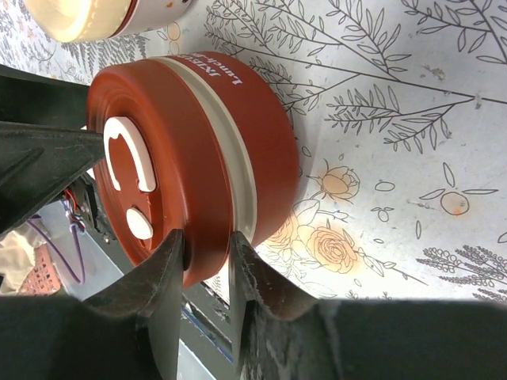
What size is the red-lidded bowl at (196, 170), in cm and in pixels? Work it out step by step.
True span ≈ 9.8 cm
Edges: (170, 56), (220, 267)
Span in pixels = √((220 − 170)² + (267 − 56)²) = 217 px
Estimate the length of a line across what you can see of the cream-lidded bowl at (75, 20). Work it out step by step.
True span ≈ 7.6 cm
Edges: (36, 20), (173, 20)
Span in pixels = 173 − 36 = 137 px
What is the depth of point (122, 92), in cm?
14.8
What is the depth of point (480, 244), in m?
0.124
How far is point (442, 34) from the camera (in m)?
0.110
